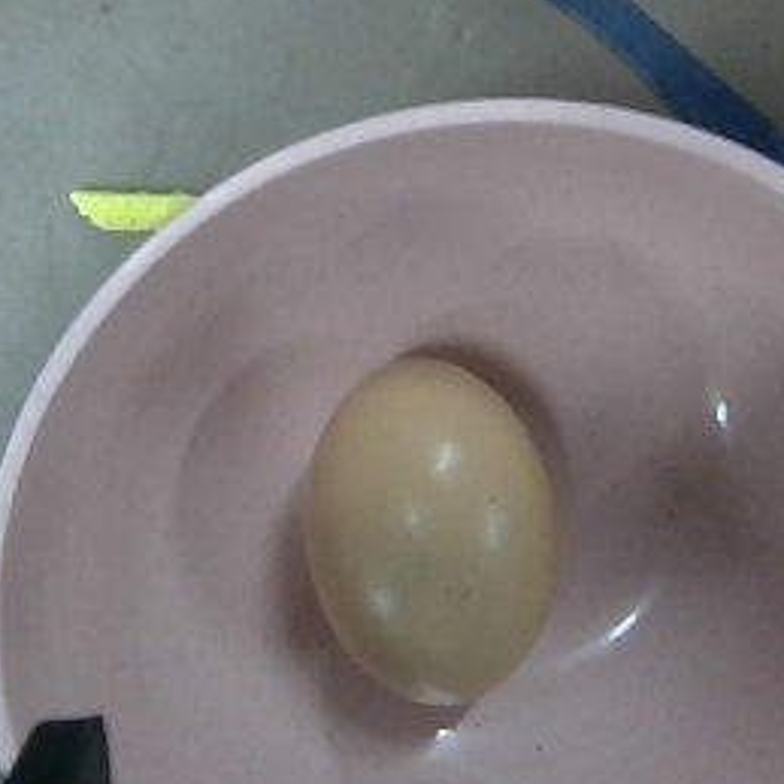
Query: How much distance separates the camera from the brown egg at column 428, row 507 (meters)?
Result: ~0.227 meters.
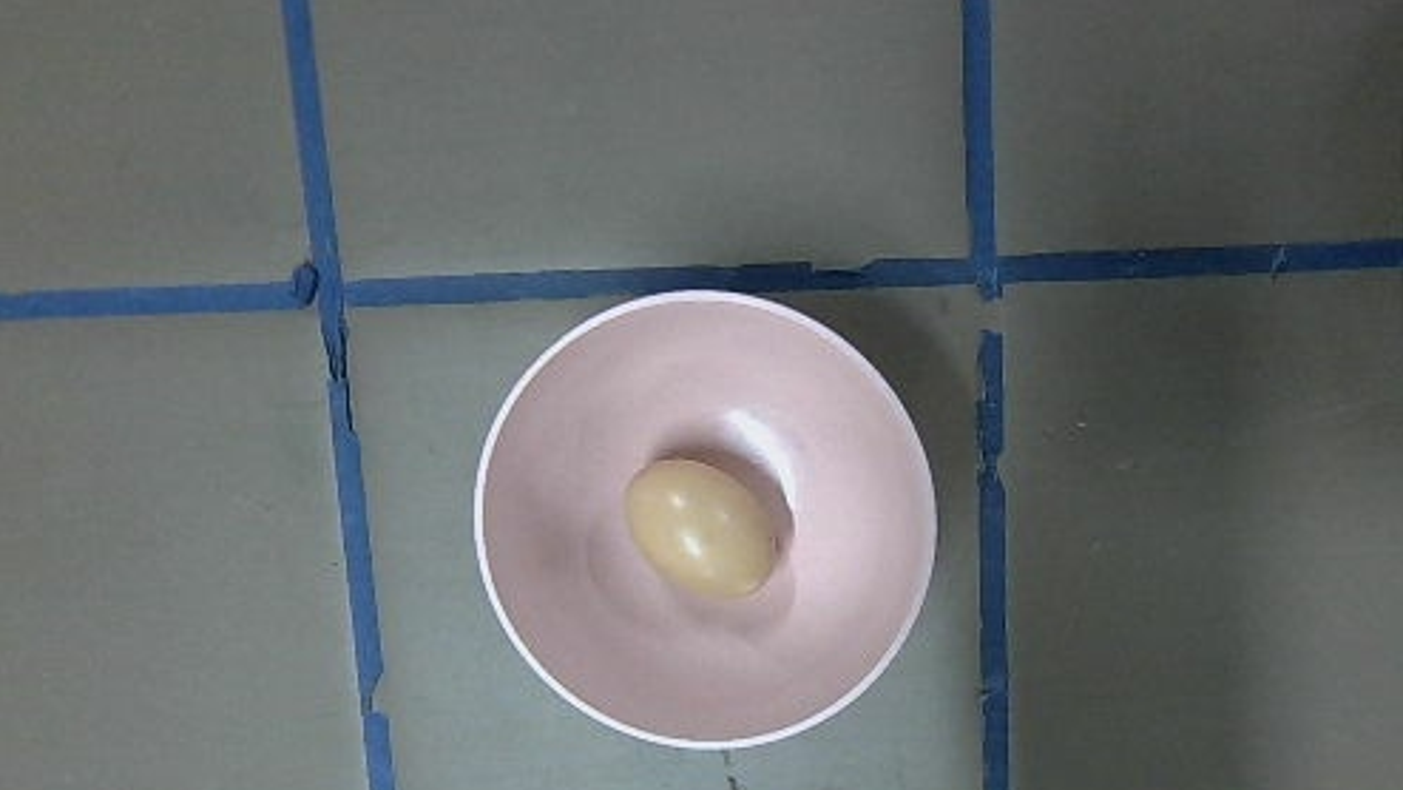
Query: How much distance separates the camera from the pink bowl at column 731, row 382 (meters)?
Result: ~0.468 meters.
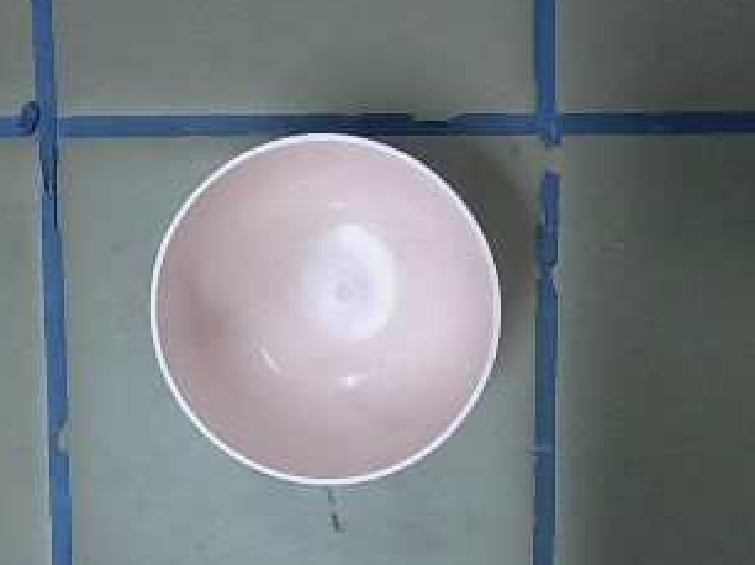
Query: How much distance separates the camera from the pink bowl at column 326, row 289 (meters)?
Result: ~0.540 meters.
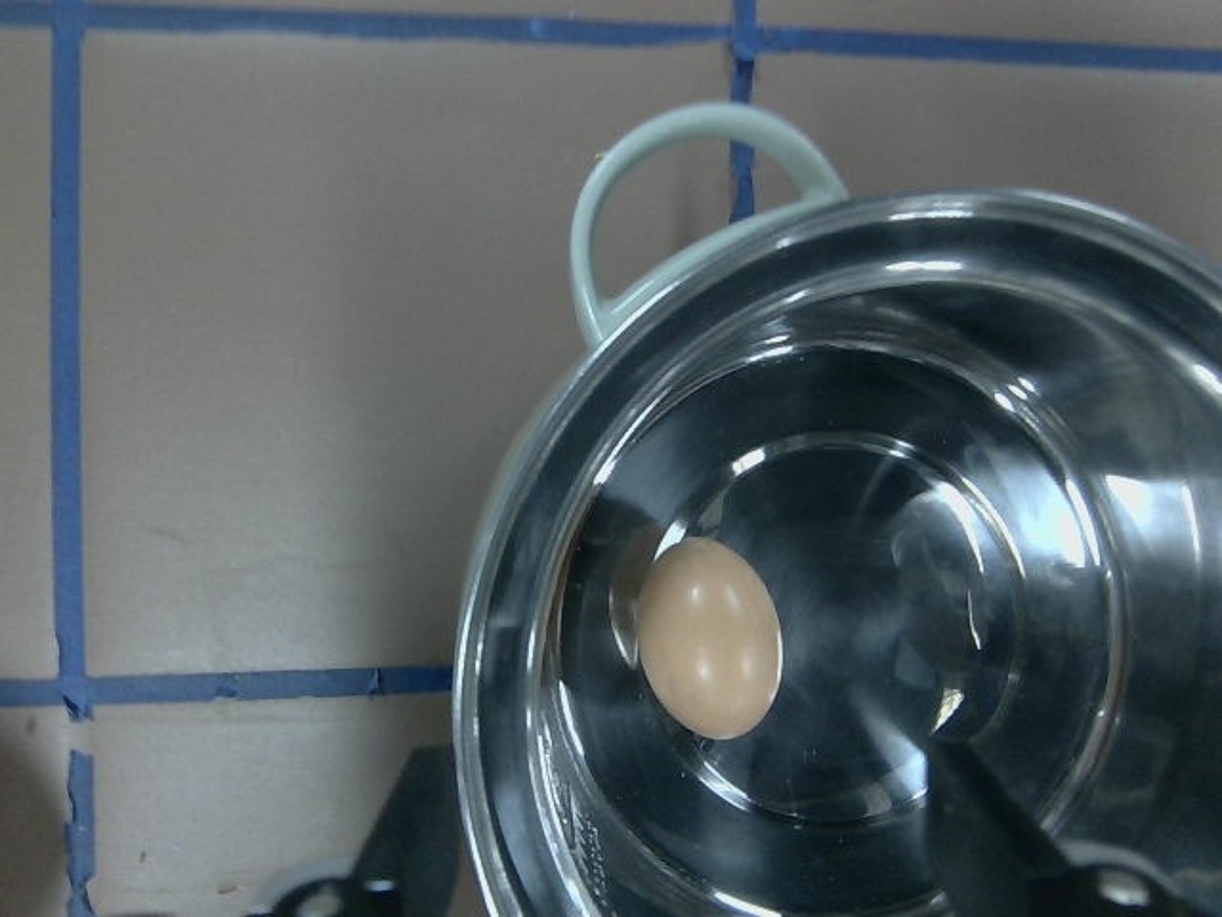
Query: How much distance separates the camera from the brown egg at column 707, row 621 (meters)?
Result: ~0.268 meters.
